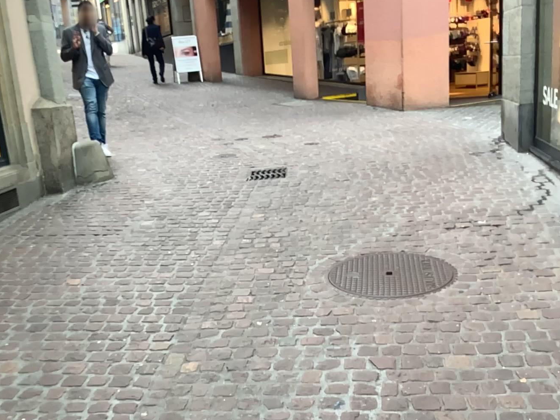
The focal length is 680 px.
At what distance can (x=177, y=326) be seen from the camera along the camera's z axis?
3.37 m

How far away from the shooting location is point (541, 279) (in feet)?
11.6

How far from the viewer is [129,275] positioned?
13.5 feet

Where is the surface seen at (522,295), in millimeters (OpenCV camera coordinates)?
(1187, 419, 3368)

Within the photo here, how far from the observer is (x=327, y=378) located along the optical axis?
2.76 m

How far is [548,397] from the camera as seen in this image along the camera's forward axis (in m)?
2.48

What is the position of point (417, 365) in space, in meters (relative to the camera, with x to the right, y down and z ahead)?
(0.56, 0.64, 2.80)

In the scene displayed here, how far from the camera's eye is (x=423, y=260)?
13.1 ft

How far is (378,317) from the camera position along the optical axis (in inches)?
129

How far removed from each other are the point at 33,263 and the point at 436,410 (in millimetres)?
2986

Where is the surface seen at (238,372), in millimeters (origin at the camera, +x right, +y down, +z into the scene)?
(-179, 696, 2878)

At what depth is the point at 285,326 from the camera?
3.28 metres

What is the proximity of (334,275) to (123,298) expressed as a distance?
1.21 meters

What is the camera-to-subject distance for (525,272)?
3.65 meters
